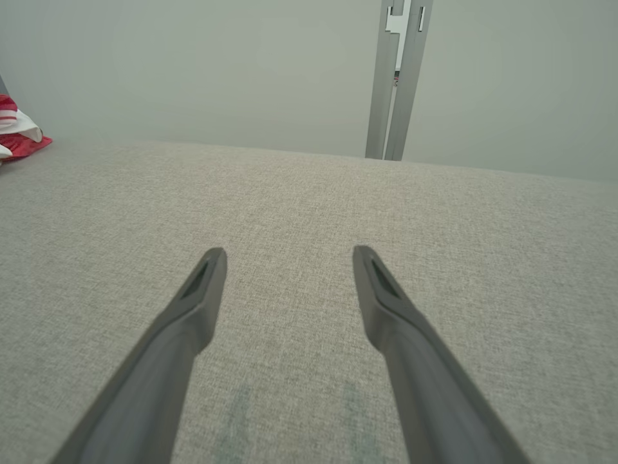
The 3D distance between the plain pale wall at column 188, row 64 and the spot at pixel column 588, row 284 comes to 709 millimeters.
Checking the spot at pixel column 178, row 169 against the plain pale wall at column 188, row 64, the farther from the camera turns out to be the plain pale wall at column 188, row 64.
From the lens, the spot at pixel column 214, row 67 is about 626 millimeters away.
